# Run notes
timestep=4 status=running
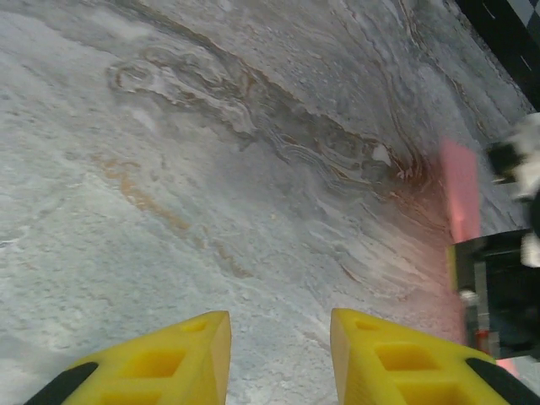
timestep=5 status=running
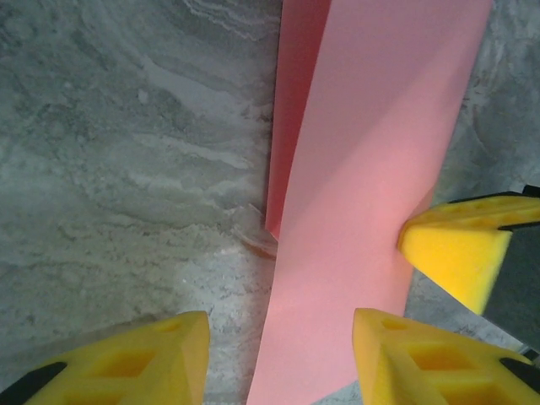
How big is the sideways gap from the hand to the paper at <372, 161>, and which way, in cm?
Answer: right 4
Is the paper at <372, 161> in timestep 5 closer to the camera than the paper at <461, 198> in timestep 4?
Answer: Yes.
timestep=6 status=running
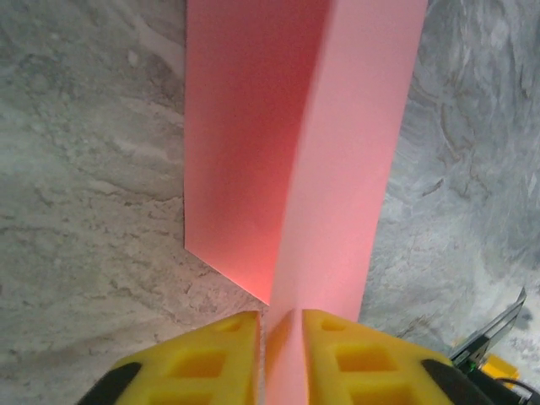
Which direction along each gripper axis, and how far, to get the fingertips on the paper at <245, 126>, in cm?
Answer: left 1, then up 5, then forward 1
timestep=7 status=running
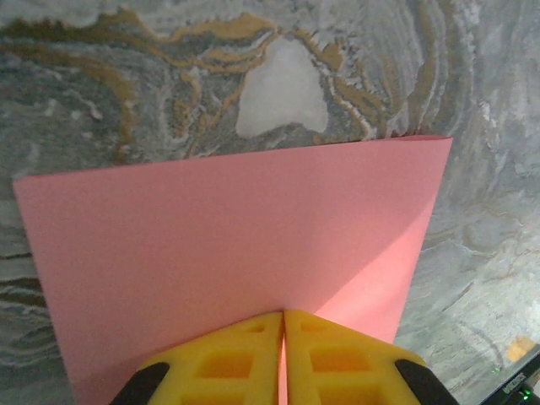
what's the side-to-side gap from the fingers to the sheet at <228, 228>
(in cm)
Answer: left 1
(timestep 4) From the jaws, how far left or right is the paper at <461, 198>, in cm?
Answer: right 19
